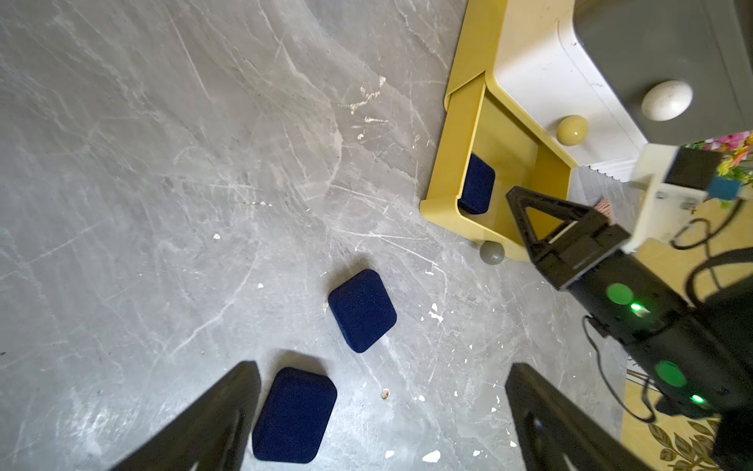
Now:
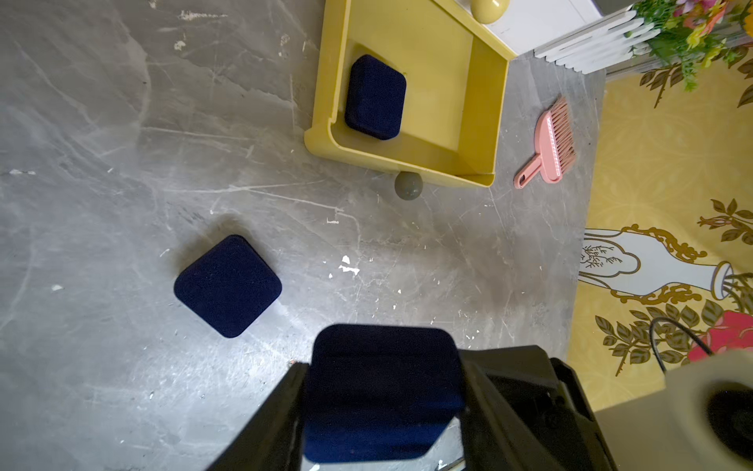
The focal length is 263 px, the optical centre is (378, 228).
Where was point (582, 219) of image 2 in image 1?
hidden
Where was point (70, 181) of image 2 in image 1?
[286, 213]
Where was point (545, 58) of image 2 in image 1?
[590, 166]
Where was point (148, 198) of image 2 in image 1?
[323, 232]
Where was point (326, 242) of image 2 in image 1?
[423, 289]
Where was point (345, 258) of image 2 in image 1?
[434, 305]
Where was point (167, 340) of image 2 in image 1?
[309, 345]
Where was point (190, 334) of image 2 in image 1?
[324, 344]
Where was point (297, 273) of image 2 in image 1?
[400, 310]
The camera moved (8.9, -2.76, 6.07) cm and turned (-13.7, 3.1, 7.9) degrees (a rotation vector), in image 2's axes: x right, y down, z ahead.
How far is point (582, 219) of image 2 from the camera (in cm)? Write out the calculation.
In image 1: hidden, so can't triangulate
Depth by eye ≈ 58.6 cm
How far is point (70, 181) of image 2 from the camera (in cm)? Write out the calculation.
In image 1: (286, 213)
Lens distortion: small
Corrected for the turn = (286, 213) rotated by (13.7, -3.1, -7.9) degrees = (260, 162)
Parallax in x = 260 − 70 = 190 px
Pixels from centre = 260 − 378 = -118 px
Depth = (focal length × move right − pixels from centre × move ahead) / parallax = (263 × 8.9 − (-118) × 6.07) / 190 = (2340.7 − (-716.26)) / 190 = 3056.96 / 190 = 16.1 cm
